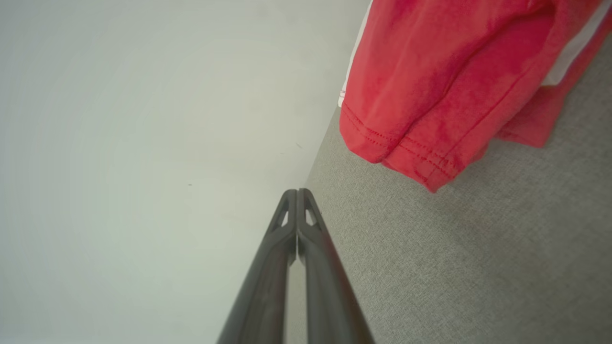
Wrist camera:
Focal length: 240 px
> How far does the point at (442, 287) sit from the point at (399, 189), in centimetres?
8.7 cm
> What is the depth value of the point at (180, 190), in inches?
20.4 in
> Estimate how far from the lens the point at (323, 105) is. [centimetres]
53.9 cm
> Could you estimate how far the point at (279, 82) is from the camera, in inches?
20.1 in
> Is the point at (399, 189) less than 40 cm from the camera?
yes
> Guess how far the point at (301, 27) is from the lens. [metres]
0.470 m
